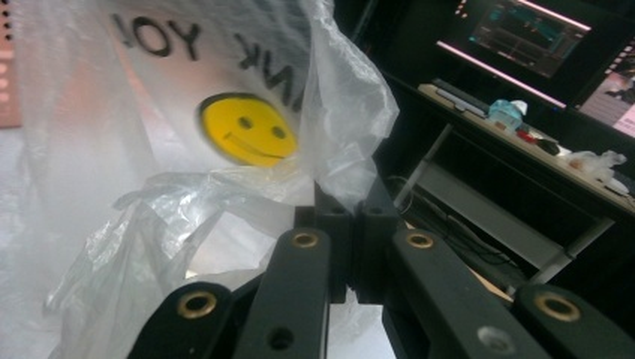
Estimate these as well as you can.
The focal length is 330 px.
Which one is closer up, the spot at (547, 105) or the spot at (430, 159)?

spot at (547, 105)

Does the spot at (521, 216) lie farther from the camera than the spot at (390, 24)?

No

Is the spot at (496, 172) at less than 1 meter from the camera?

No

What's the range from the camera to the spot at (512, 75)? (in metres)

1.37

Using depth, how far is the spot at (390, 24) from the spot at (547, 105)? (in metres)

1.01

